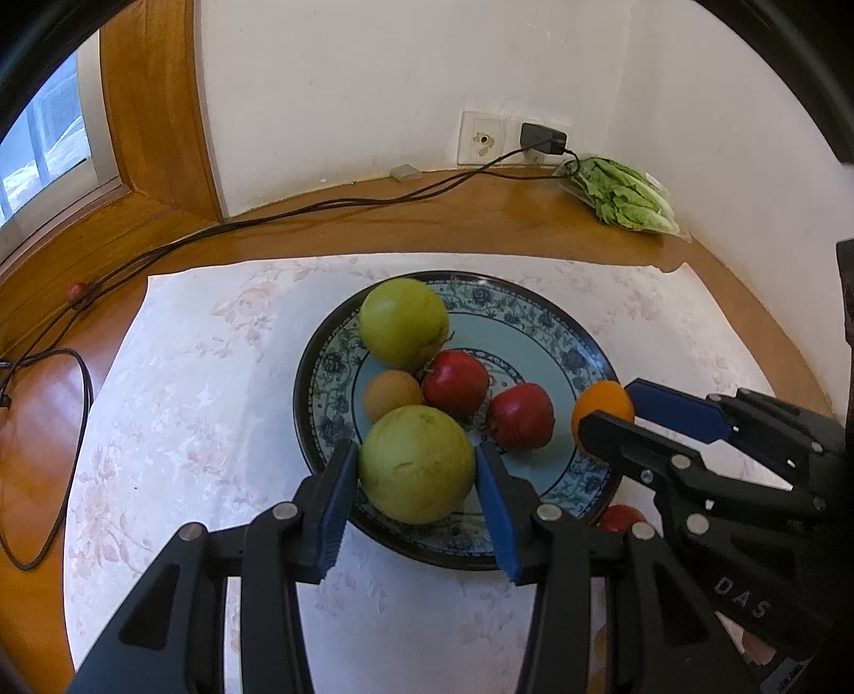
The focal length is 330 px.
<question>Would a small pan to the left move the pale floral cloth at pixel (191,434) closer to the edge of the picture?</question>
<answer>No</answer>
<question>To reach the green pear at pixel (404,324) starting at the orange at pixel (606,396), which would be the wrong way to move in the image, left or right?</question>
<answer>Right</answer>
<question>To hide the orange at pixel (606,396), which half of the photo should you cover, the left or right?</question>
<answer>Right</answer>
